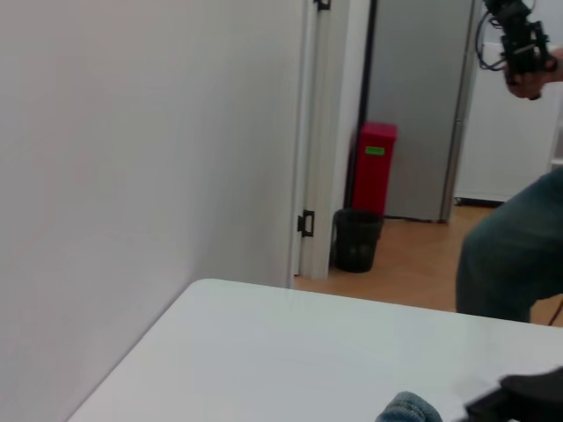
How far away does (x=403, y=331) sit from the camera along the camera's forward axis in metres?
0.655

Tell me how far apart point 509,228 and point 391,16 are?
2157 millimetres

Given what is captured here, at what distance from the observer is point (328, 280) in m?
2.551

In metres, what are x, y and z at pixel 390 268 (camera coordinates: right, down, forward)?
(0.572, 0.275, 2.683)

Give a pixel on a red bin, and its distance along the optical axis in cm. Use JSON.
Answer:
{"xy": [376, 168], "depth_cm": 286.7}

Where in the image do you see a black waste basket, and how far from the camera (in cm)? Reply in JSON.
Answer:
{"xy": [356, 240], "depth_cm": 253.2}

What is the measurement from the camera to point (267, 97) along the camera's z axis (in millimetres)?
1094

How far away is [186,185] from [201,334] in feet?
0.665

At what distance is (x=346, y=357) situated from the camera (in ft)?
1.968

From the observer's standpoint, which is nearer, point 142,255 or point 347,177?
point 142,255

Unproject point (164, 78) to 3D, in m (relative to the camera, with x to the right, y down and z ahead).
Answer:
(-0.128, -0.155, 0.617)

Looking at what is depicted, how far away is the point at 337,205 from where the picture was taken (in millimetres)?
2626

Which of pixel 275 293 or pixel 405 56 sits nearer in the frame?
pixel 275 293

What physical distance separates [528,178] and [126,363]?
345.0cm

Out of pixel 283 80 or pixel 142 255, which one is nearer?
pixel 142 255

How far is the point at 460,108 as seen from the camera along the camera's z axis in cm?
312.5

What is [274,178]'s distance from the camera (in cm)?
124.1

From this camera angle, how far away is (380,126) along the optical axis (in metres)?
3.080

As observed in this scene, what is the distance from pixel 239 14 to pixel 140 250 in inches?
17.57
